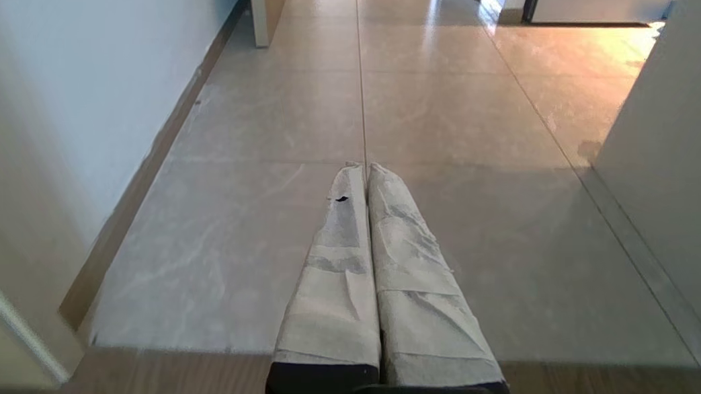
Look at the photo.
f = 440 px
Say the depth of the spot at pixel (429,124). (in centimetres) Estimated at 147.3 centimetres.
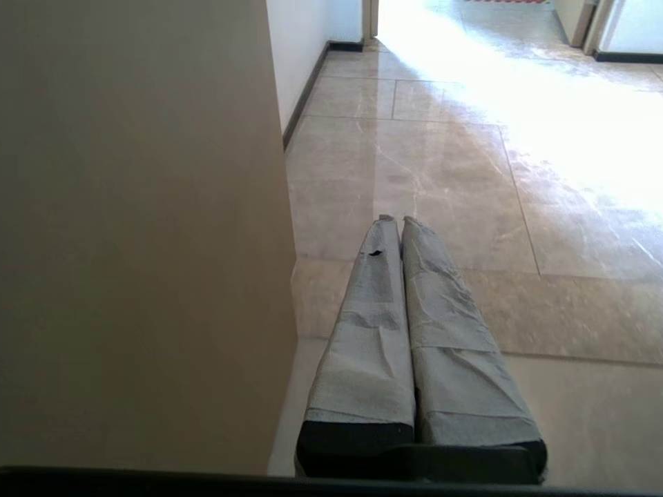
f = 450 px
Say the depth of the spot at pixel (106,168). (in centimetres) Estimated at 29.2 centimetres.
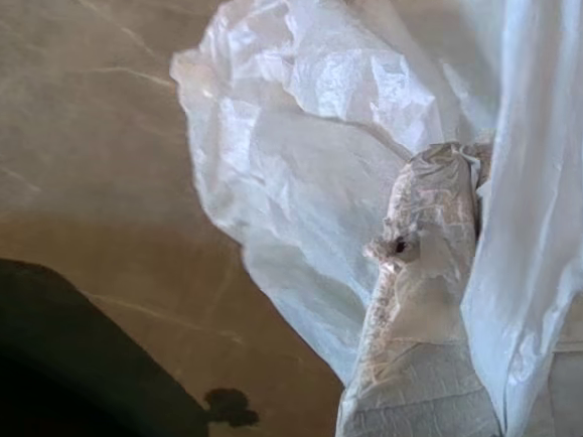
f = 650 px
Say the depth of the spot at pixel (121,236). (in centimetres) Estimated at 52.9 centimetres.
